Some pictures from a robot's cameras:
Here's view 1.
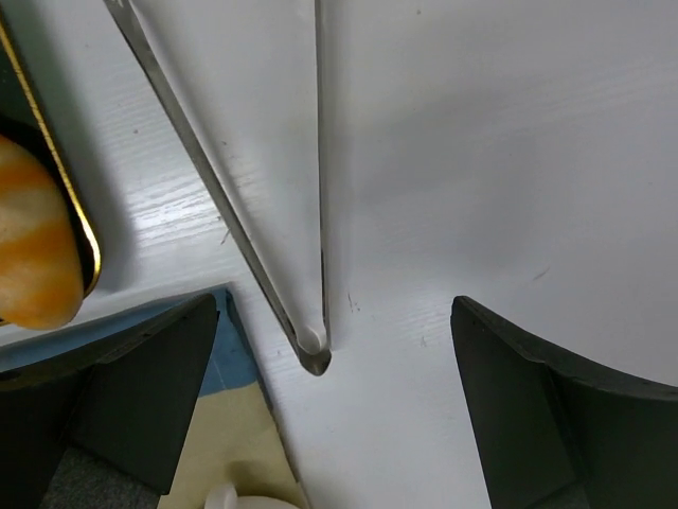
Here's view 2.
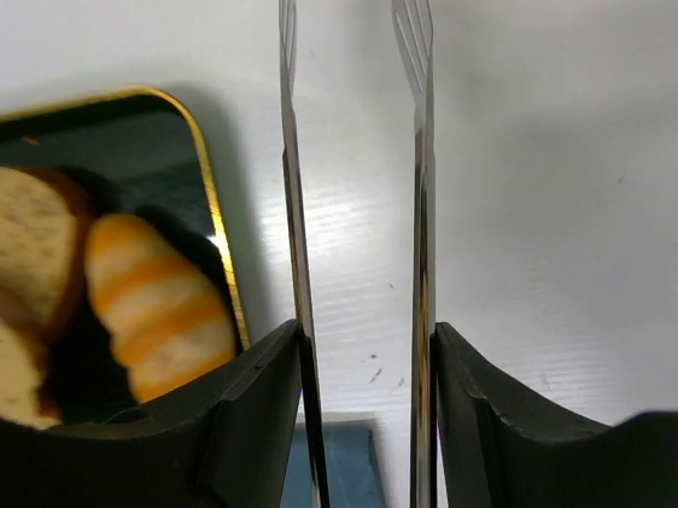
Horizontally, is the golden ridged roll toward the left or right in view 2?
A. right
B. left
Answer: B.
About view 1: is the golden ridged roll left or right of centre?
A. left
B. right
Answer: A.
